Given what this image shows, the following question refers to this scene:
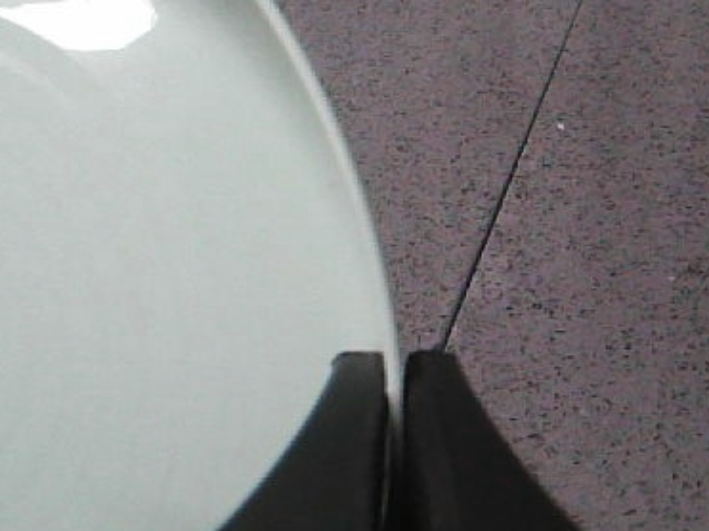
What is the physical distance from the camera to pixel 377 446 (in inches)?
3.74

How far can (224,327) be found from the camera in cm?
14.5

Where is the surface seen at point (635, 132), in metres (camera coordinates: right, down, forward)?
(0.131, -0.062, 0.436)

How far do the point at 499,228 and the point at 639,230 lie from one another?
0.06 metres

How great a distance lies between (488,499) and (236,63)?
8.2 centimetres

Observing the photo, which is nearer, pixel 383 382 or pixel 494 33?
pixel 383 382

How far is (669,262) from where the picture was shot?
373 mm

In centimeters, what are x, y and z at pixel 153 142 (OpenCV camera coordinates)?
(-3.1, -1.9, 14.6)

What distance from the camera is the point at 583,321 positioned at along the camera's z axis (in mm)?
358

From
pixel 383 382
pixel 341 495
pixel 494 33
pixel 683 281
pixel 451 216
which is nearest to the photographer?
pixel 341 495

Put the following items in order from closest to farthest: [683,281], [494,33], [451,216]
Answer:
1. [683,281]
2. [451,216]
3. [494,33]

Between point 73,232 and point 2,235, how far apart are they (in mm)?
12

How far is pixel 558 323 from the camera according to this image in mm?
359

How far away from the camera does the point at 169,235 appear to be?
5.76 inches

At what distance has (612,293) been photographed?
366 mm

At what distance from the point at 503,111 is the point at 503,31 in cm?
7.8

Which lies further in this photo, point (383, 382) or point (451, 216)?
point (451, 216)

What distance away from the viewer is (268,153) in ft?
0.46

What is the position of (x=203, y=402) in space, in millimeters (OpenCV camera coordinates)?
(-23, 20, 146)

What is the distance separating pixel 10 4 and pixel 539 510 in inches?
4.55

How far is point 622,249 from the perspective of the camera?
38.2 cm

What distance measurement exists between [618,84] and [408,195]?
0.426 feet

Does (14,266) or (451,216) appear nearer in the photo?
(14,266)
